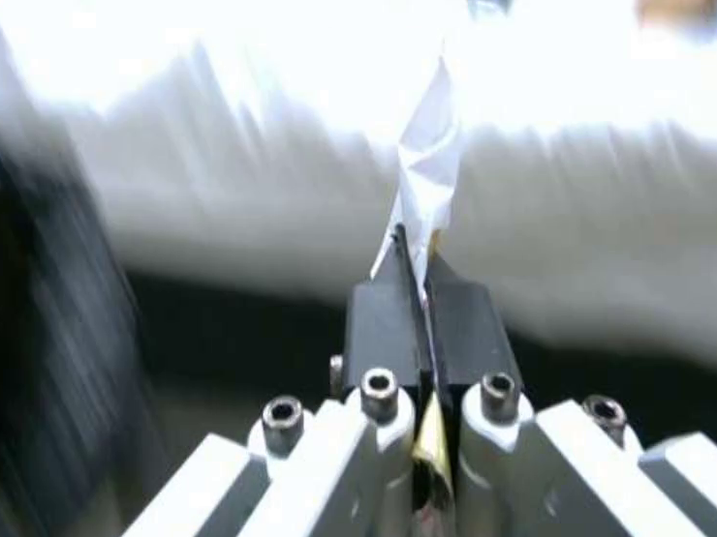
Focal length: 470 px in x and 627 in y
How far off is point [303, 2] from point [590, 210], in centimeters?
29.1 cm
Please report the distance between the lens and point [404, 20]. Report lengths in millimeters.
About 439 mm.
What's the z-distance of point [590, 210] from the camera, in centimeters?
41.4 cm.
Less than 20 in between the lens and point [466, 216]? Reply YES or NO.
YES.
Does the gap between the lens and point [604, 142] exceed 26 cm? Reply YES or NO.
YES.
